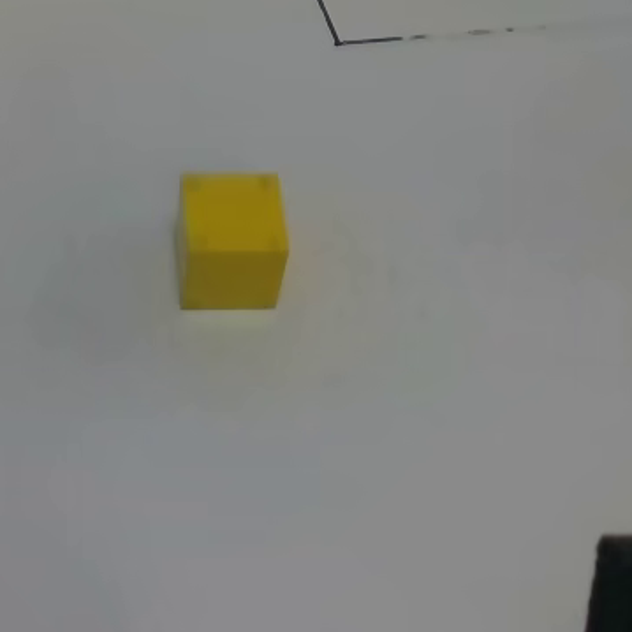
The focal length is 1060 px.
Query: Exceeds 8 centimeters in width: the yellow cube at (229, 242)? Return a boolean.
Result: false
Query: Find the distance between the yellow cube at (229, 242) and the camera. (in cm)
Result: 41.2
